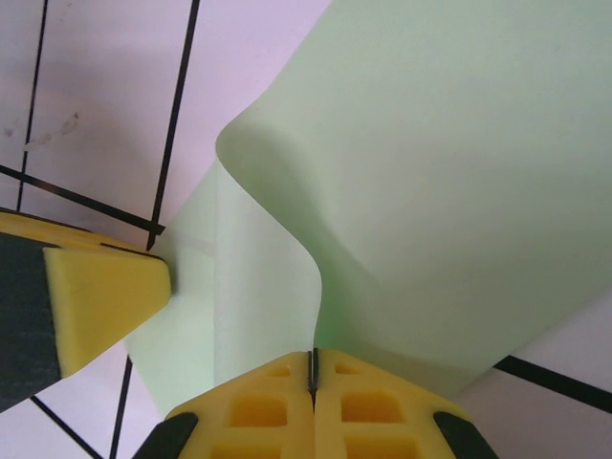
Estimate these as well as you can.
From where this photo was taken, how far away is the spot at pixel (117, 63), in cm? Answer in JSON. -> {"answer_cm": 14.8}
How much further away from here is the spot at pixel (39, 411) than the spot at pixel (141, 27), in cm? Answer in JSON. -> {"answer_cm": 3.5}
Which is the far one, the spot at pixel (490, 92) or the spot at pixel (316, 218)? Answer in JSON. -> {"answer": "spot at pixel (316, 218)"}
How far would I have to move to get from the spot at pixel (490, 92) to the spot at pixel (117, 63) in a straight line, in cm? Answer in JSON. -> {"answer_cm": 13.7}
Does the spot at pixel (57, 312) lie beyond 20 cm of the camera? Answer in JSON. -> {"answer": false}
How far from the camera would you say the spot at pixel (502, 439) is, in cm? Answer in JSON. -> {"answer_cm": 8.1}
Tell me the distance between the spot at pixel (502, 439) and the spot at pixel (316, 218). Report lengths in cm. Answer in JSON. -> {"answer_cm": 6.7}
